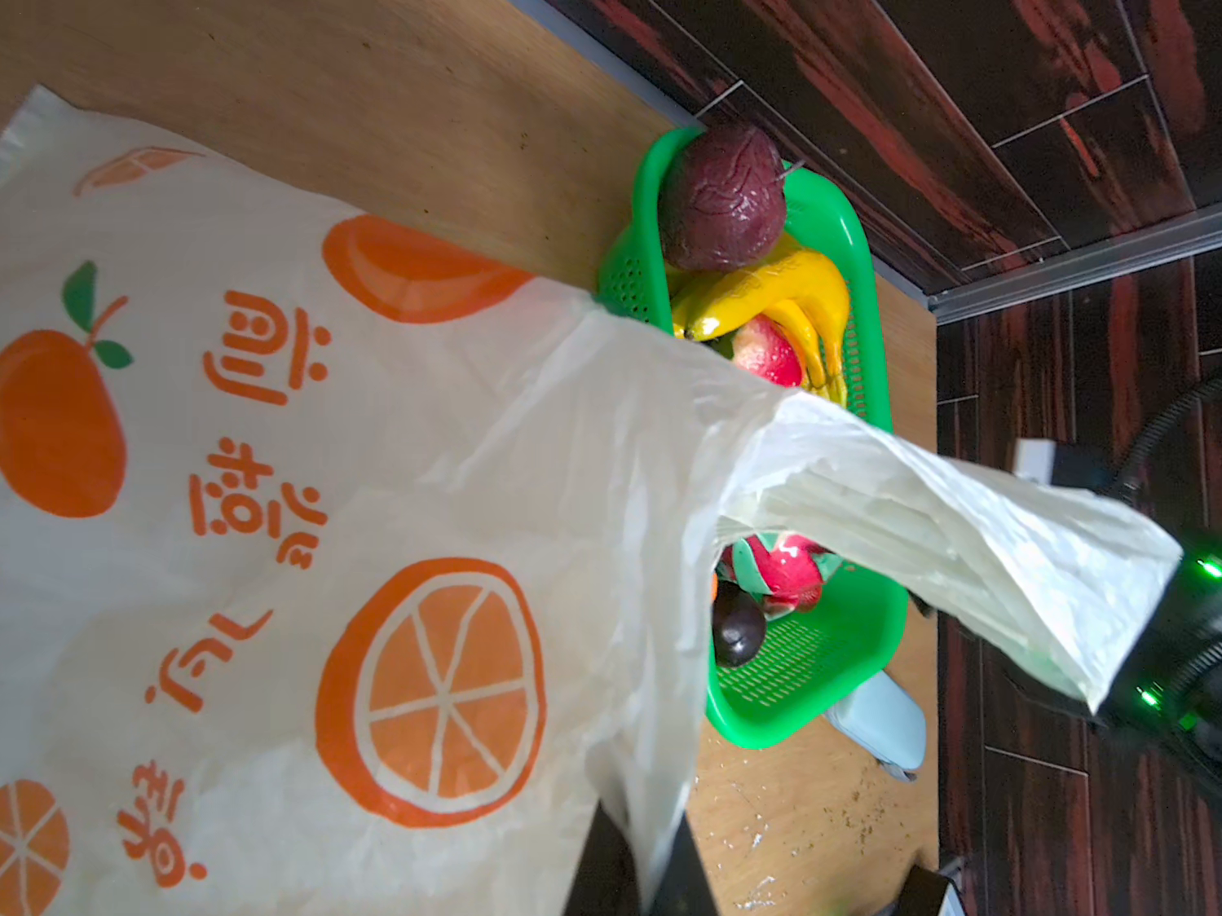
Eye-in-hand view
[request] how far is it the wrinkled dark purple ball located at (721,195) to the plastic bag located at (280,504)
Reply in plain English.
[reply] distance from the wrinkled dark purple ball located at (721,195) to the plastic bag located at (280,504) is roughly 11 inches
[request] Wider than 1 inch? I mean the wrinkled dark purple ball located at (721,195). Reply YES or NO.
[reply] YES
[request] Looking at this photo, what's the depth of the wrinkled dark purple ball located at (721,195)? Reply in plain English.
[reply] The picture puts the wrinkled dark purple ball located at (721,195) at a depth of 12 inches.
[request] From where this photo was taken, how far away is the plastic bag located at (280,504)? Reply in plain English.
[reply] Looking through the camera, the plastic bag located at (280,504) is about 5 inches away.
